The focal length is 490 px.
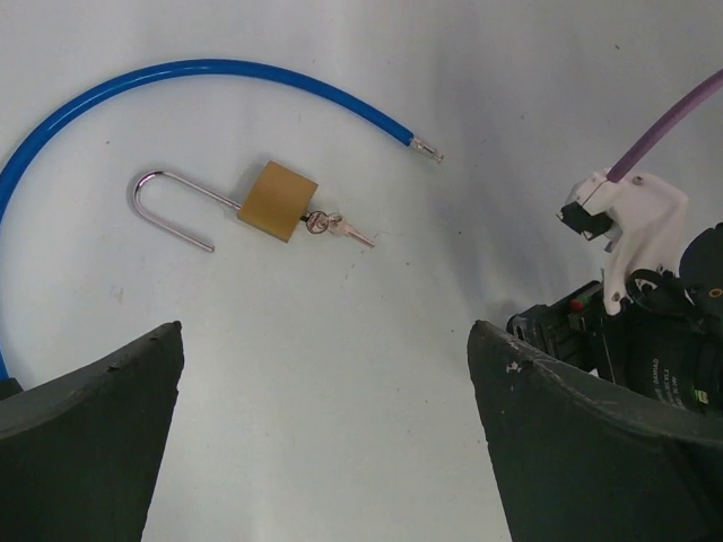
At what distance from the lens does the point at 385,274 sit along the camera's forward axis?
1.321ft

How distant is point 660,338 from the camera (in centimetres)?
27.1

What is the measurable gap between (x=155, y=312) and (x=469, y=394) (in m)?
0.248

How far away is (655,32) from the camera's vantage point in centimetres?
59.9

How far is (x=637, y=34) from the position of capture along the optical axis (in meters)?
0.589

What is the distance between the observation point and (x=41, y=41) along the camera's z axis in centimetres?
38.5

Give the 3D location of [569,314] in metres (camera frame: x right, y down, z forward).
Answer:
(0.120, 0.025, 0.289)

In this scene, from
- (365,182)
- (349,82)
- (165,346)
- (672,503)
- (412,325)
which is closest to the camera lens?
(672,503)

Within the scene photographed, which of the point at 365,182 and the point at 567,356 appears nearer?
the point at 567,356

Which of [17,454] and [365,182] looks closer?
[17,454]

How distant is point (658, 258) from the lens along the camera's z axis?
26.7cm

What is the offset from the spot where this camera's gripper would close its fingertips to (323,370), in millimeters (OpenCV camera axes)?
(-18, 56, 216)

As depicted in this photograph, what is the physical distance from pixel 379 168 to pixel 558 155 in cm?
19.2

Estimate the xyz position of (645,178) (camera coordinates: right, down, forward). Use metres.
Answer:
(0.155, -0.050, 0.274)

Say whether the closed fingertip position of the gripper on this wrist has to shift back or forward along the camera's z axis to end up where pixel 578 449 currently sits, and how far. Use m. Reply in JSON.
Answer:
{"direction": "back", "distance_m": 0.063}

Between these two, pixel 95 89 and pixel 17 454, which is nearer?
pixel 17 454

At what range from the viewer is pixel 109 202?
1.176 feet

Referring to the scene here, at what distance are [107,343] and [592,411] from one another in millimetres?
329

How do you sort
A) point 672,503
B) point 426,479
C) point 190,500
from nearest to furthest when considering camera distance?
point 672,503 → point 190,500 → point 426,479

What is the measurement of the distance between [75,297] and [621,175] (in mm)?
360

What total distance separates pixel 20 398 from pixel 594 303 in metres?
0.280

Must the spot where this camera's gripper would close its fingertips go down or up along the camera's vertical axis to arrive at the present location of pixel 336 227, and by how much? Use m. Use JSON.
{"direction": "up", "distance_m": 0.055}

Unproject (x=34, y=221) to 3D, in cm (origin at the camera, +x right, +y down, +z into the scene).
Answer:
(-24.0, -3.6, 33.9)

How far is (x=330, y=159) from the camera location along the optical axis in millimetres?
423

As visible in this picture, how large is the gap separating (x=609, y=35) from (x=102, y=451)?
66.4 centimetres

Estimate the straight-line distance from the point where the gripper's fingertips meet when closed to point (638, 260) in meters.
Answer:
0.201

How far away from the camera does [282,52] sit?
0.446m
